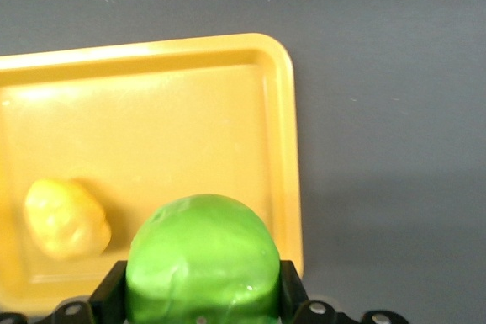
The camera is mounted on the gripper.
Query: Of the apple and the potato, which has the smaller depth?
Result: apple
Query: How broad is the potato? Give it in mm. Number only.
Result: 70
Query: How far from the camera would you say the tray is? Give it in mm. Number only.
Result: 329
